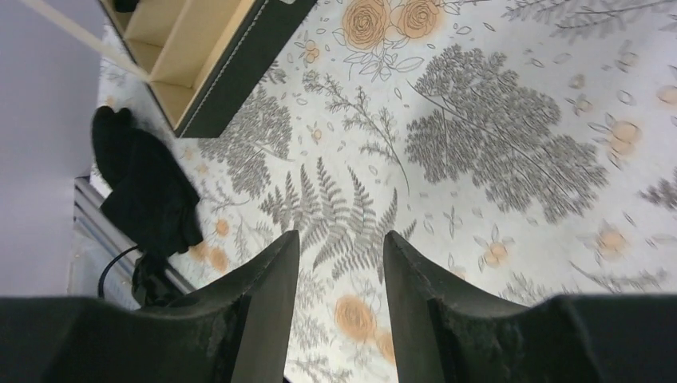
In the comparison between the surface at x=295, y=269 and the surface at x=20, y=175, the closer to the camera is the surface at x=295, y=269.
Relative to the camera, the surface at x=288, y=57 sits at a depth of 29.4 centimeters.
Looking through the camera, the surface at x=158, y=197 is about 38.8 centimeters away.
